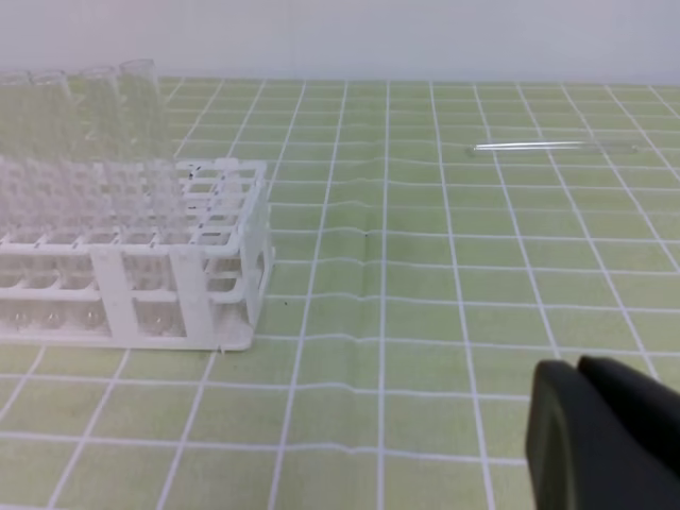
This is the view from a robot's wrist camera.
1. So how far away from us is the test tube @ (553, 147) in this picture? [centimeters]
Roughly 58.9 cm.
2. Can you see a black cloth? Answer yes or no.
no
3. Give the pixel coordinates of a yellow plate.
I don't see the yellow plate anywhere in the frame.
